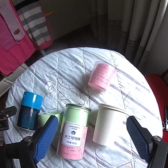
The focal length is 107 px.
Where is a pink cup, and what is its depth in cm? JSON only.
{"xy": [102, 76], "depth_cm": 26.5}
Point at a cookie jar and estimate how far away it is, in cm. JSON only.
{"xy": [74, 130], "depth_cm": 21.2}
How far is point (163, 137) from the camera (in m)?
0.45
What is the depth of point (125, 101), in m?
0.28
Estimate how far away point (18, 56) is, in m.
0.81
